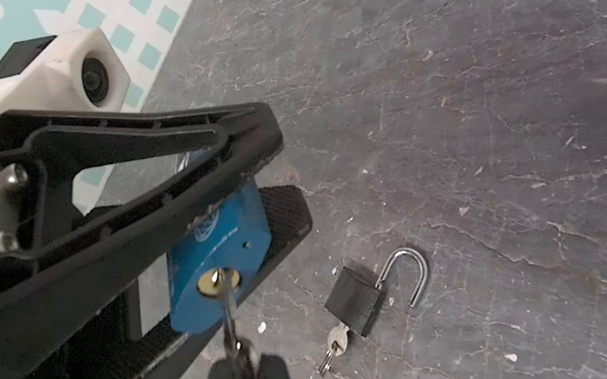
Has the key at pixel (227, 302) got more than 0.06 metres of space between it and the camera? Write 1 for yes and 0 for no. -> 1
Which is closer to the camera if you compare the surface at (42, 101) and the blue lock at pixel (217, 255)? -> the blue lock at pixel (217, 255)
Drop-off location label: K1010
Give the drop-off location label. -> The drop-off location label is K1010.
In this picture, how far from the camera is the surface at (497, 352)? (Unit: metres) -> 0.278 metres
The surface at (430, 305) is how far from the camera? (Unit: metres) -> 0.306 metres
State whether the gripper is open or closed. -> The gripper is closed around an object, with its fingers held apart by it.
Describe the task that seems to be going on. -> The gripper seems to be handling a padlock with a key in it.
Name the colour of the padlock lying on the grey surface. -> The padlock lying on the surface is black with a silver shackle.
